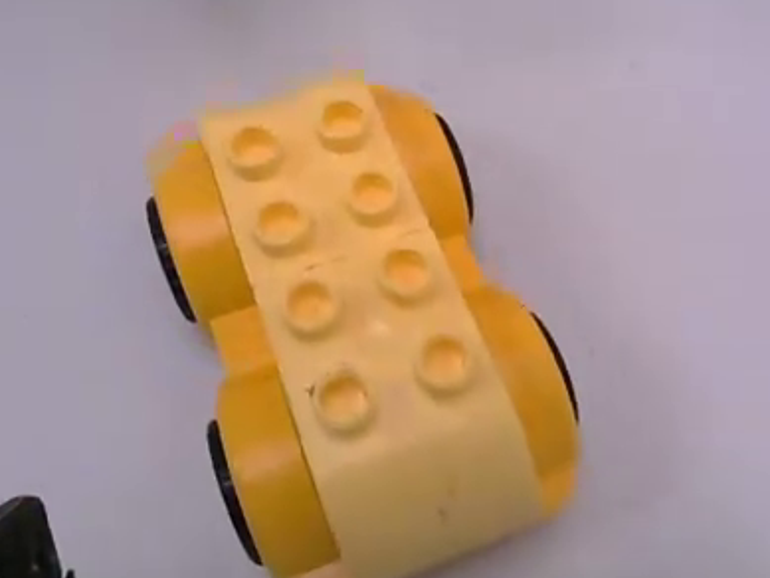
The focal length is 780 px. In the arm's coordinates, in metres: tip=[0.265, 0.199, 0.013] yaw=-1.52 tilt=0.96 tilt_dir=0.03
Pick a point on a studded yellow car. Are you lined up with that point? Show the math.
Studded yellow car: at (367, 341)
Where the gripper would land, going straight down: (431, 565)
Error right in the image ≈ -0.010 m
Error up in the image ≈ 0.031 m
Image right, in the arm's axes = (cos(yaw), sin(yaw)) = (cos(-1.52), sin(-1.52)) = (0.051, -0.999)
Image up, in the arm's axes = (-sin(yaw), cos(yaw)) = (0.999, 0.051)
Move = error right × image right + error up × image up = -0.010 × (0.051, -0.999) + 0.031 × (0.999, 0.051) = (0.030, 0.012) m
Goal = tip + move = (0.265, 0.199) + (0.030, 0.012) = (0.295, 0.211) m
Distance to move = √(0.030² + 0.012²) = 0.032 m
Lined up (within 0.02 m)? 0.032 ≥ 0.02, so no
